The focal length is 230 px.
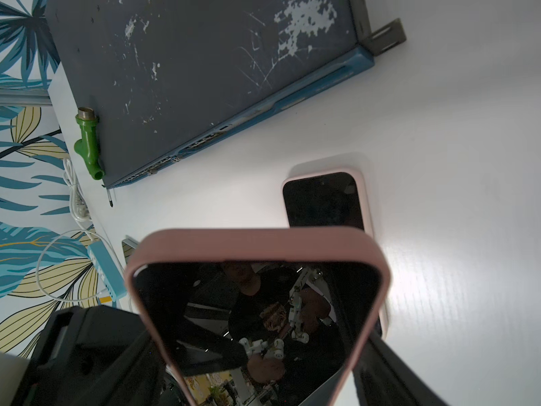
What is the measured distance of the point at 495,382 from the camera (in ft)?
0.584

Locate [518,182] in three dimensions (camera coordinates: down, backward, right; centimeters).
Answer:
(-1.1, -14.5, 14.7)

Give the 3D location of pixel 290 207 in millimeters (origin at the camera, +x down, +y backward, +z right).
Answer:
(4, -224, 19)

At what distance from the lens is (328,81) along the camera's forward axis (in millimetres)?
168

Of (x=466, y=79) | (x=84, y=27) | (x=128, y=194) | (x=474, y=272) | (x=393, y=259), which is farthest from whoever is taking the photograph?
(x=128, y=194)

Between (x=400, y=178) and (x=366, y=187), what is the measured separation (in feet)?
0.084

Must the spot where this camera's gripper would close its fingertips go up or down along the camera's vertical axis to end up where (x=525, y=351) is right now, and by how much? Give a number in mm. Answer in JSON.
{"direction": "down", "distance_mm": 43}

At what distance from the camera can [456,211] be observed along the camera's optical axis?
0.539ft

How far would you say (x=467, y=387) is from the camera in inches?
7.45

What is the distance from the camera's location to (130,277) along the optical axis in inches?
2.36

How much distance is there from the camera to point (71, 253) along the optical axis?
63.6 cm

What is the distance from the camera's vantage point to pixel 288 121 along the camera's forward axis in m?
0.216

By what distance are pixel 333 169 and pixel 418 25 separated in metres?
0.103

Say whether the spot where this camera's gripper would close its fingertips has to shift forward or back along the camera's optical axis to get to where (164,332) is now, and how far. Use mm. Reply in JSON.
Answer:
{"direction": "back", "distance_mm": 20}

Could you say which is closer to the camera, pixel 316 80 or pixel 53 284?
pixel 316 80

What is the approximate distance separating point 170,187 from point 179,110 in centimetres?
15.3

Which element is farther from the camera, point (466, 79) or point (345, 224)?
point (345, 224)

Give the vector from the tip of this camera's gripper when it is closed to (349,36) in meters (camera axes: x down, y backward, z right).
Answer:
(-0.138, -0.036, 0.050)

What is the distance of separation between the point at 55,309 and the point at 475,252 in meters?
0.886

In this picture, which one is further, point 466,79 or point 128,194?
point 128,194

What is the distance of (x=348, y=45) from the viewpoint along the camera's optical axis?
5.23 inches

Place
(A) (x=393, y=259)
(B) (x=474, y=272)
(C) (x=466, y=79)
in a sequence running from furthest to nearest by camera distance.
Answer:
(A) (x=393, y=259) → (B) (x=474, y=272) → (C) (x=466, y=79)

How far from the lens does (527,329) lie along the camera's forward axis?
0.160 metres

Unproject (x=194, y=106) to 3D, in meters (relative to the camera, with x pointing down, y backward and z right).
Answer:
(-0.087, -0.215, -0.074)

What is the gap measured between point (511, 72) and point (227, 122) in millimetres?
187

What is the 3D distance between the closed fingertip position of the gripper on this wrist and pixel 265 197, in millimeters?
166

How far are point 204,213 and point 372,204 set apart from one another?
0.217 m
